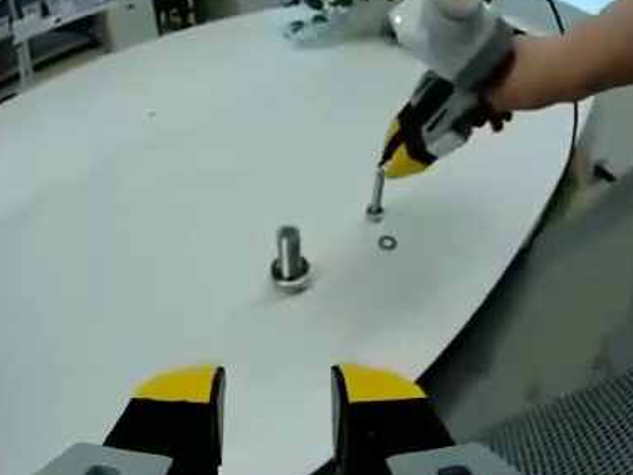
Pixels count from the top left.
straight-line distance the point at x=83, y=264 to the thin small stud at pixel x=376, y=195	34 cm
the loose washer at pixel x=387, y=244 vs the point at x=130, y=32 farther	The point at x=130, y=32
distance from camera to the thick metal stud at pixel x=291, y=257	30 cm
closest between the round white table at pixel x=133, y=153 and the thin small stud at pixel x=376, y=195	The thin small stud
